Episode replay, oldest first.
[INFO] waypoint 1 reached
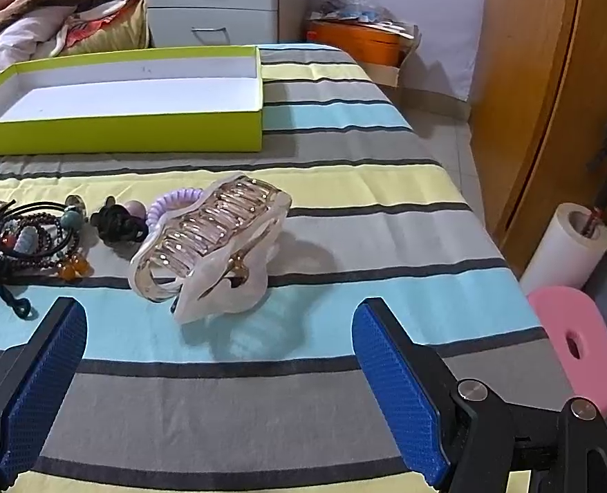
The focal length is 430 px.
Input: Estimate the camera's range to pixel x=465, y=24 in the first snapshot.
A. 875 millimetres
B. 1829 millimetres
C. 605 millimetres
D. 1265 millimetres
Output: D
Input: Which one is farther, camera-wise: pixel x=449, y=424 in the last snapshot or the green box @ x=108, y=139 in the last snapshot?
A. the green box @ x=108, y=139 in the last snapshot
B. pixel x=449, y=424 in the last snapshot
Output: A
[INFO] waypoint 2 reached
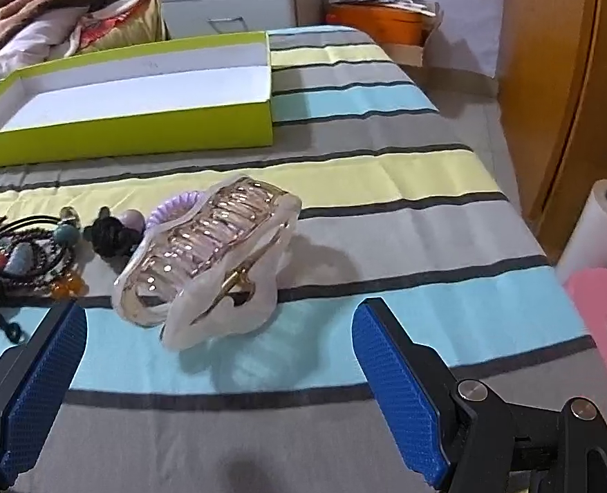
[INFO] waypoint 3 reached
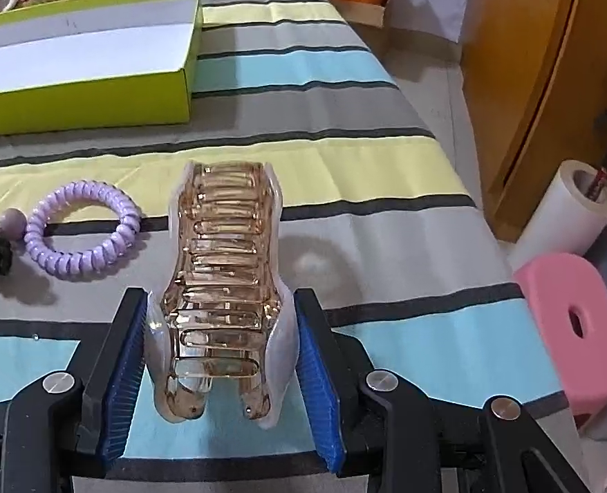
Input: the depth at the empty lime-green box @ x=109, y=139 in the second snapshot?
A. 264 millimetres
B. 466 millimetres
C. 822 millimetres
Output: A
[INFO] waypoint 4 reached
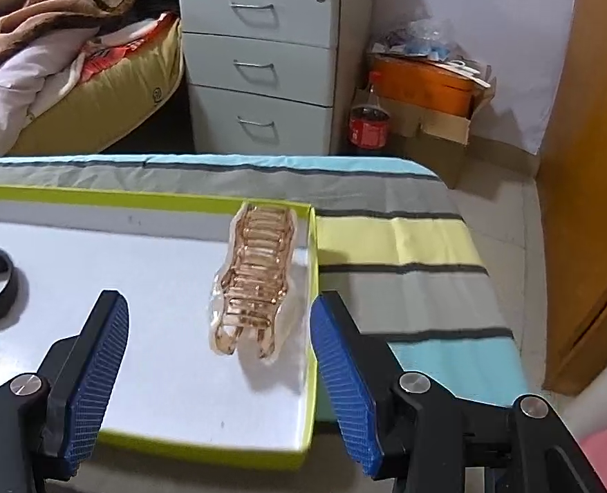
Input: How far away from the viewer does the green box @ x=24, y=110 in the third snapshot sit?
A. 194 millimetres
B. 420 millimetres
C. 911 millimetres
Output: A
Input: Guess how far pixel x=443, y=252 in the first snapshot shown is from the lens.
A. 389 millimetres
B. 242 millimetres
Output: B
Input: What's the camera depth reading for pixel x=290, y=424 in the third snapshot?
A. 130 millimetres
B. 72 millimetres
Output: A
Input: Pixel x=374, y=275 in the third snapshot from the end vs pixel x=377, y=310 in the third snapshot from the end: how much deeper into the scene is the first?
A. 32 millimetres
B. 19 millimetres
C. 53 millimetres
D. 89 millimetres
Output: D
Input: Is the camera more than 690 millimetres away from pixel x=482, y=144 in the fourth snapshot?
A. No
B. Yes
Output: B
